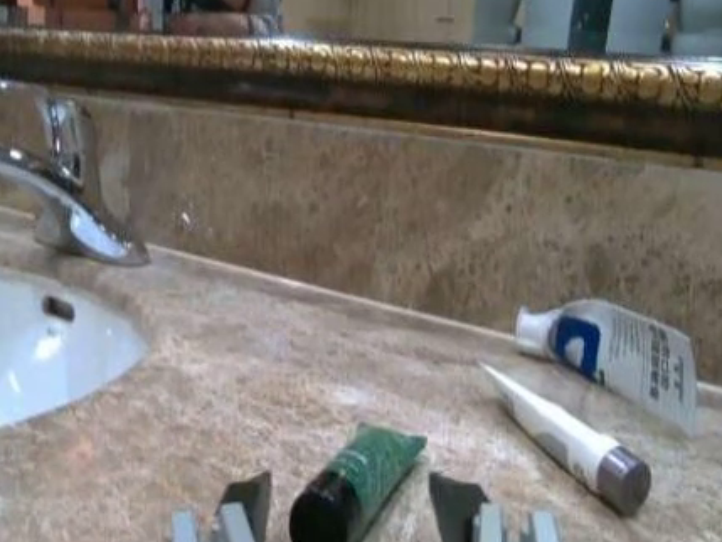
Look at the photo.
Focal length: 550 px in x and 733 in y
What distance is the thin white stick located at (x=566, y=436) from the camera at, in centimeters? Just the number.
30.2

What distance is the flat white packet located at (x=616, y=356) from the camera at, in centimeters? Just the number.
40.3

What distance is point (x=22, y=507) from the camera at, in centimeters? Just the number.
21.2

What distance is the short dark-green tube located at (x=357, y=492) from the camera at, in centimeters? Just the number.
22.1

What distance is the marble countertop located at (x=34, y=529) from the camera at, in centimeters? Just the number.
20.3

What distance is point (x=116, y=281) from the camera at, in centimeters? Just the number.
51.2

